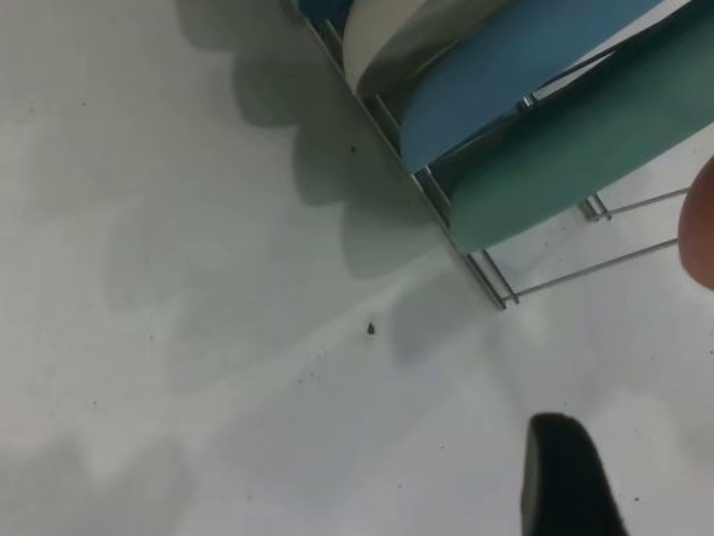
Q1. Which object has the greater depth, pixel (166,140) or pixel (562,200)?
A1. Pixel (166,140)

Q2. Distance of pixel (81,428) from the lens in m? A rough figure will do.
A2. About 0.27 metres

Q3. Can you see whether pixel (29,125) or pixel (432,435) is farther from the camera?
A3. Pixel (432,435)

